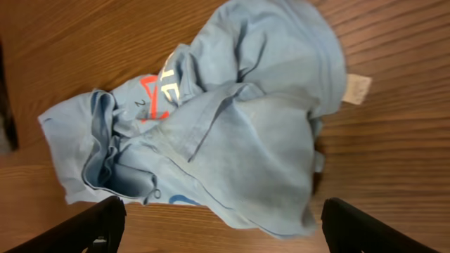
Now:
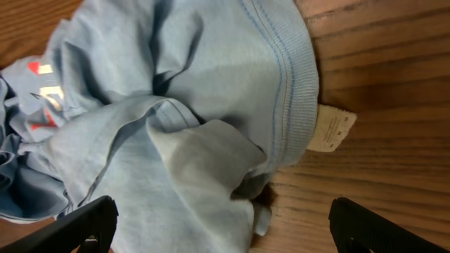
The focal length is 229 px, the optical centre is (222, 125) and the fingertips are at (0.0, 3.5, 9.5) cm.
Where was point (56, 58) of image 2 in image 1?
[176, 66]
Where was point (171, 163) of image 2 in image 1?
[254, 121]
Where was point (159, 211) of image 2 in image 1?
[246, 159]
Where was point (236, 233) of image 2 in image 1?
[303, 163]
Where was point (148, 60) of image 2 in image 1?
[235, 61]
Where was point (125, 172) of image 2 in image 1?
[222, 134]
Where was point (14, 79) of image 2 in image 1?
[123, 94]
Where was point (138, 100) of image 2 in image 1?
[230, 85]
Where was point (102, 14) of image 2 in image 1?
[213, 35]
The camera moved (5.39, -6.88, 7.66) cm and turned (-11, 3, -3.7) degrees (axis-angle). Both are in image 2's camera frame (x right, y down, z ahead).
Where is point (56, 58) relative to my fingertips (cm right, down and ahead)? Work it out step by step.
Match in image 1: (176, 66)
Lens distortion: small
With the camera's turn undone = (176, 66) rotated by (11, -3, 3.7) degrees = (165, 11)
Disparity in x = 165 - 56 = 109 px
Pixels from centre = 165 - 222 = -57 px
Depth = (focal length * move right - pixels from centre * move ahead) / disparity = (229 * 5.39 - (-57) * 7.66) / 109 = (1234.31 - (-436.62)) / 109 = 1670.93 / 109 = 15.3 cm
Right of the camera ~ -11.3 cm
Down from the camera ~ -4.5 cm
From the fingertips = (right, down, depth) - fingertips = (-11.3, -4.5, 15.3) - (0.0, 3.5, 9.5) = (-11.3, -8.0, 5.8) cm
Would closing now pinch that exact spot? no
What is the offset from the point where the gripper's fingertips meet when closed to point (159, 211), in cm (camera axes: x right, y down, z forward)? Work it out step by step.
Match in image 1: (246, 159)
Lens distortion: small
With the camera's turn undone = (246, 159) rotated by (11, -3, 3.7) degrees = (233, 116)
Disparity in y = 116 - 211 = -95 px
Pixels from centre = 116 - 125 = -9 px
Depth = (focal length * move down - pixels from centre * move ahead) / disparity = (229 * (-6.88) - (-9) * 7.66) / (-95) = (-1575.52 - (-68.94)) / (-95) = -1506.58 / (-95) = 15.9 cm
Right of the camera = (x - centre x) * depth / focal length = (159 - 222) * 15.9 / 229 = -4.4 cm
Down from the camera = (y - centre y) * depth / focal length = (211 - 125) * 15.9 / 229 = 6.0 cm
From the fingertips = (right, down, depth) - fingertips = (-4.4, 6.0, 15.9) - (0.0, 3.5, 9.5) = (-4.4, 2.5, 6.4) cm
Would closing now pinch that exact spot? no
